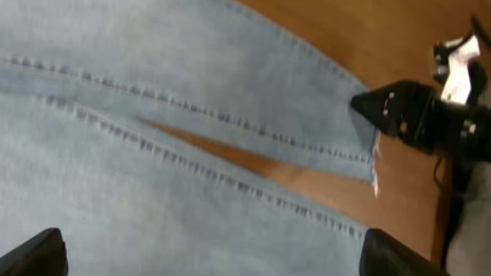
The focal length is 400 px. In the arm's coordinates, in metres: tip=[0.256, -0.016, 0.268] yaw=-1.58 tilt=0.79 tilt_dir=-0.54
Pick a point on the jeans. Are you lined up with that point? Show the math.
Jeans: pixel (26, 37)
Spot straight below the gripper: (68, 203)
Gap right in the image ≈ -0.047 m
Gap up in the image ≈ 0.145 m
Image right, in the arm's axes = (cos(yaw), sin(yaw)) = (cos(-1.58), sin(-1.58)) = (-0.009, -1.000)
Image up, in the arm's axes = (-sin(yaw), cos(yaw)) = (1.000, -0.009)
Move = gap right × image right + gap up × image up = -0.047 × (-0.009, -1.000) + 0.145 × (1.000, -0.009) = (0.145, 0.046) m
New position = tip + move = (0.256, -0.016) + (0.145, 0.046) = (0.401, 0.030) m
Distance to move = √(0.145² + 0.046²) = 0.152 m
Lined up (within 0.02 m)? 0.152 ≥ 0.02, so no
